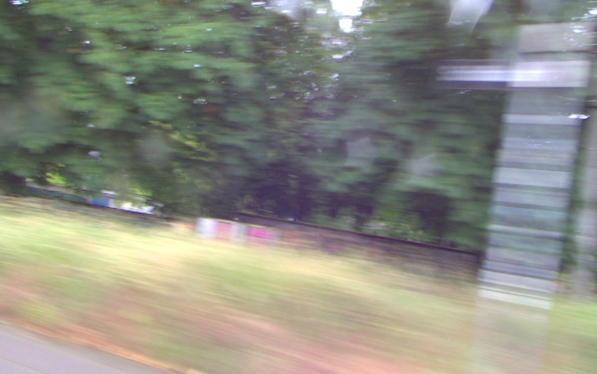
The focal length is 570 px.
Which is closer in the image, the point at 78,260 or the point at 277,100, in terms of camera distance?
the point at 78,260

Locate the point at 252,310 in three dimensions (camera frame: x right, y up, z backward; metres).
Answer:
(-0.45, -1.16, -5.53)

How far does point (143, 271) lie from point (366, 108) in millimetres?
7595

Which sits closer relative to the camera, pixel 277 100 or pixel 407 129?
pixel 407 129

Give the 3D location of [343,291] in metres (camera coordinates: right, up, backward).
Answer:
(0.46, -1.01, -5.65)

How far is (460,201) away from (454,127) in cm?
150

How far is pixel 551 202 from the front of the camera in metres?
12.3

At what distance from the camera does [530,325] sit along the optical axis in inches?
226

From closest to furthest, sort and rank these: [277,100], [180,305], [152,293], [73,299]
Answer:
1. [180,305]
2. [152,293]
3. [73,299]
4. [277,100]

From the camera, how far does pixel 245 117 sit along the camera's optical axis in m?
15.6

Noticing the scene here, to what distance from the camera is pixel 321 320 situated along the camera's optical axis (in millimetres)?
5382

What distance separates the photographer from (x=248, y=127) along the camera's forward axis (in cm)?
1565

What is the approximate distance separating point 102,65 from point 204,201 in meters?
14.3

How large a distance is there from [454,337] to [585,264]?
850 cm

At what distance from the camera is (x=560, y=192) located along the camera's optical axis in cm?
1290

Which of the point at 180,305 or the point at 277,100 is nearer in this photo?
the point at 180,305

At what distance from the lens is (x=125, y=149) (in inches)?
583

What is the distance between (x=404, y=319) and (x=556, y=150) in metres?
8.58

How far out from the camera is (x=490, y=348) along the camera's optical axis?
5493 millimetres

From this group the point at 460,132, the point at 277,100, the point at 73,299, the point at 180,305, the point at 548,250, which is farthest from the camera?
the point at 277,100

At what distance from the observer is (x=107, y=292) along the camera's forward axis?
21.4ft

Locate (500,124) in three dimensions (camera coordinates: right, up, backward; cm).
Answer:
(445, 131, -1254)

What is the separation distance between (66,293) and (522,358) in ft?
16.0
